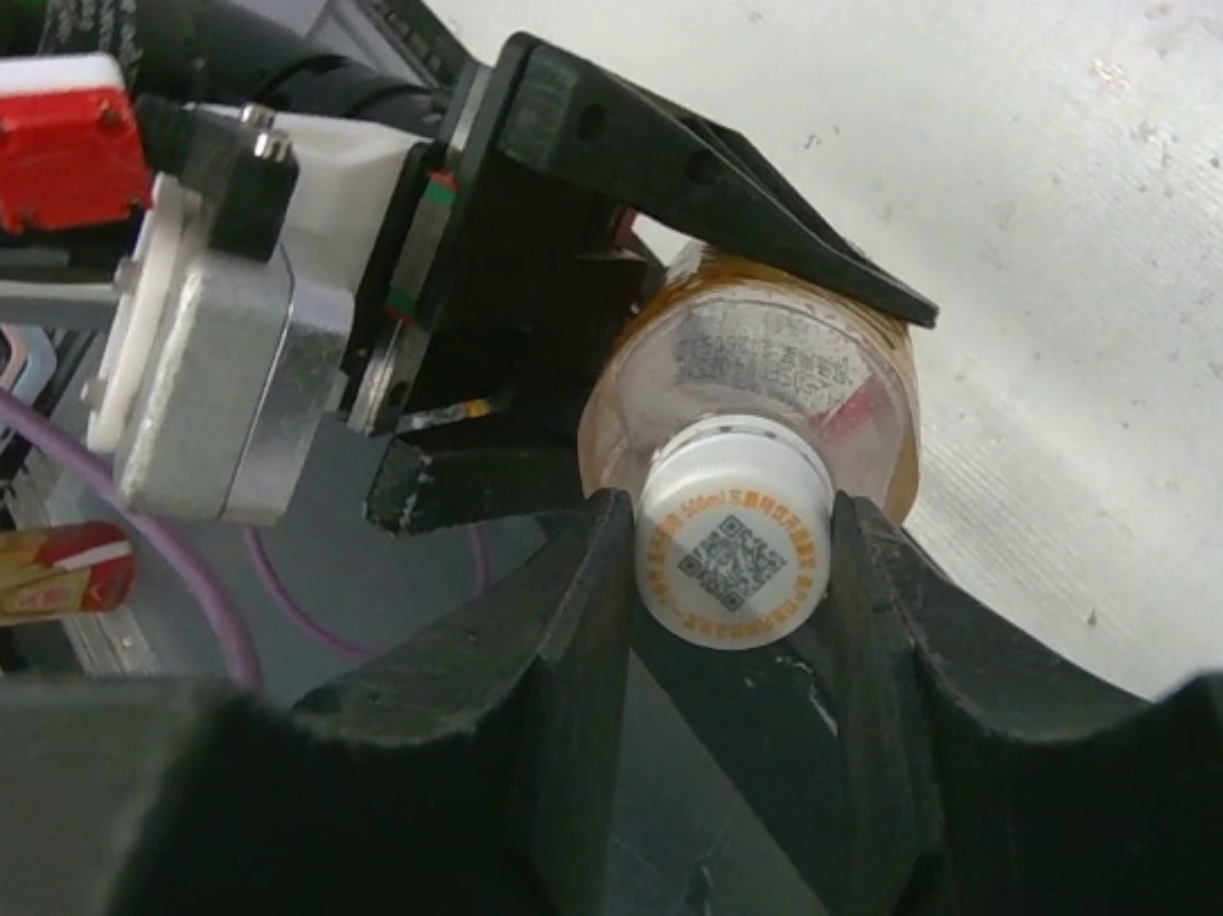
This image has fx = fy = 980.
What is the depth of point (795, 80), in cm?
53.5
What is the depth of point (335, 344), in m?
0.147
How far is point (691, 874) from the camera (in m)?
0.539
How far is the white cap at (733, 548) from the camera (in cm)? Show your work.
True size ~ 3.3 cm
Edges: (728, 649), (741, 417)
Apparent size = sqrt((741 - 728)**2 + (649 - 417)**2) = 232 px
Depth = focal length * true size / apparent size = 980 * 3.3 / 232 = 13.9 cm
